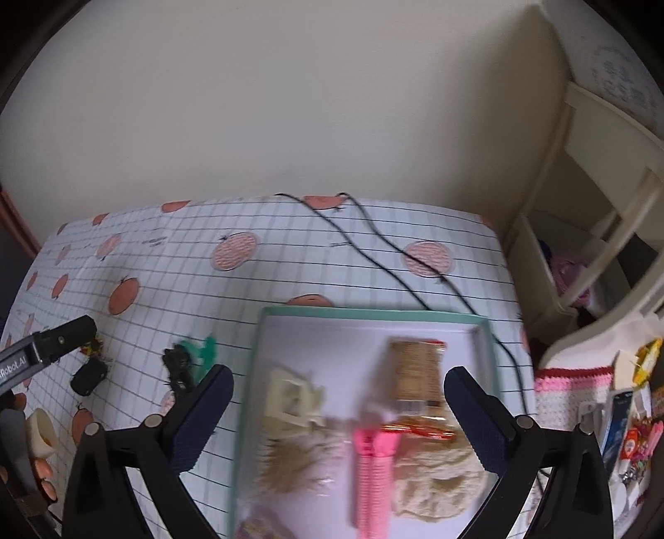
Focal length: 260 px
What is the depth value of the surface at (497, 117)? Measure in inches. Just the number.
9.4

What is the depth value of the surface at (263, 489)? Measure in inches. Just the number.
6.3

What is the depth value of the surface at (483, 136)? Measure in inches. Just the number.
10.6

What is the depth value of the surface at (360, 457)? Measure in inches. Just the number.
7.0

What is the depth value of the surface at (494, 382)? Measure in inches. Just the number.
7.6

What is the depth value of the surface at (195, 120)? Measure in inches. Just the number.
10.8

